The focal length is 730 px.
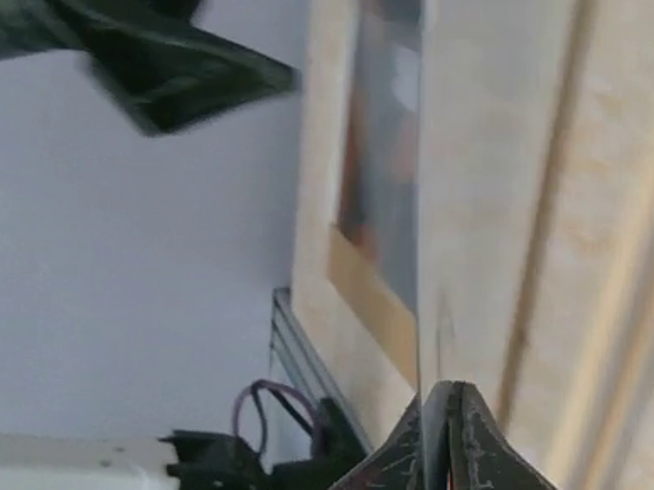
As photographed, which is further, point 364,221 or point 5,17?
point 364,221

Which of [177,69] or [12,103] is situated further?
[12,103]

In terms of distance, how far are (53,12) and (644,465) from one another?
323 millimetres

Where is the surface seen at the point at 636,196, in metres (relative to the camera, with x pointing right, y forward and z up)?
(0.122, 0.273, 0.020)

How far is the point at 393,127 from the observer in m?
0.51

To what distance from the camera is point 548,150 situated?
1.089ft

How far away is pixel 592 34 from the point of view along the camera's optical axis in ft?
0.98

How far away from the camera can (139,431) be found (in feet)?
2.85

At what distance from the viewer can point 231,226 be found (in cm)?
81.3

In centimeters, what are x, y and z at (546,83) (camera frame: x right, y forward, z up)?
(10.2, 33.2, 7.5)

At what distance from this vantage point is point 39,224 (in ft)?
2.50

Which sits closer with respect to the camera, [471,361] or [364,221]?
[471,361]

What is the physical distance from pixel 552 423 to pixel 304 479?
276mm

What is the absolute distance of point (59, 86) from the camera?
2.379 ft

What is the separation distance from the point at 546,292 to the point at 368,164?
0.833 feet

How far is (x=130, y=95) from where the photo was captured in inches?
15.12

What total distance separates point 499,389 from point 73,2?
270mm

